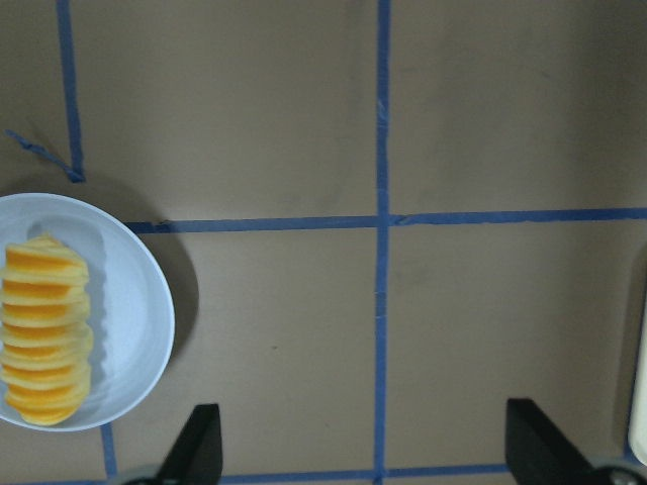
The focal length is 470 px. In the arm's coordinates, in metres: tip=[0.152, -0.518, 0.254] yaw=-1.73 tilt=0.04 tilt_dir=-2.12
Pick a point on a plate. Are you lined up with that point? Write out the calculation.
Plate: at (131, 320)
Spot straight below the gripper: (330, 274)
Offset right in the picture: about -0.171 m
Offset up in the picture: about -0.035 m
Picture right, in the arm's axes = (cos(yaw), sin(yaw)) = (cos(-1.73), sin(-1.73)) = (-0.159, -0.987)
Picture up, in the arm's axes = (-sin(yaw), cos(yaw)) = (0.987, -0.159)
Move = offset right * picture right + offset up * picture up = -0.171 * (-0.159, -0.987) + (-0.035) * (0.987, -0.159) = (-0.007, 0.174) m
Goal = tip + move = (0.152, -0.518) + (-0.007, 0.174) = (0.145, -0.344) m
Length of the move = sqrt((-0.007)^2 + 0.174^2) = 0.174 m
Lined up (within 0.02 m)? 0.174 >= 0.02, so no
